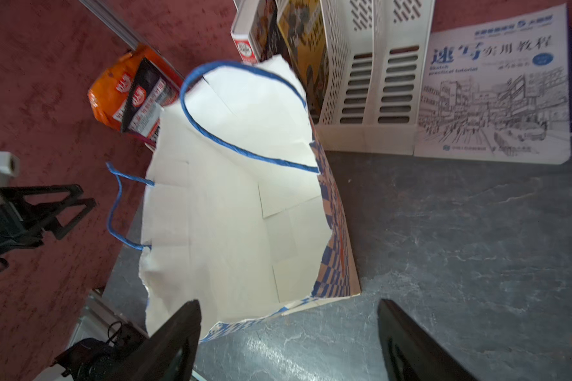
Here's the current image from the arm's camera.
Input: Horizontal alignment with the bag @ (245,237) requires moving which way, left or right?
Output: Left
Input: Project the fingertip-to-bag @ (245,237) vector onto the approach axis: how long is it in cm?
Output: About 25.2 cm
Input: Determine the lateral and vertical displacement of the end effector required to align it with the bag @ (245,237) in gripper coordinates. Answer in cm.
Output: Left: 7.5 cm, then down: 15.9 cm
